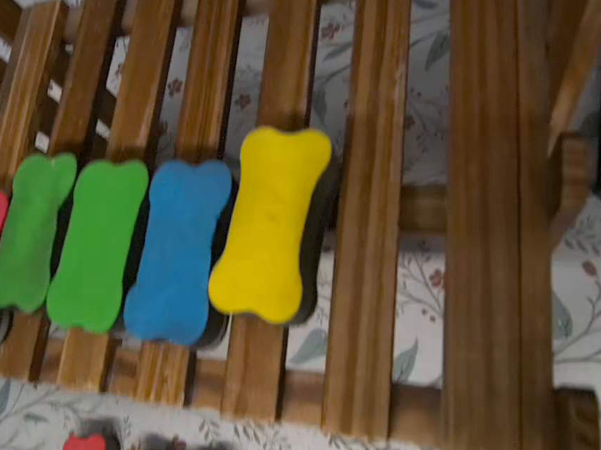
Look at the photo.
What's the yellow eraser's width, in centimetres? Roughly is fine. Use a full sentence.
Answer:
The yellow eraser is approximately 4 cm in width.
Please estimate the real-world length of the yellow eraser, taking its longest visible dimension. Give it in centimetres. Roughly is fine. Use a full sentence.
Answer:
In real life, the yellow eraser is about 7 cm long.
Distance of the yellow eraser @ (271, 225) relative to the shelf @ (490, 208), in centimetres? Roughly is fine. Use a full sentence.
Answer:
The real-world distance between the shelf and the yellow eraser is approximately 8 cm.
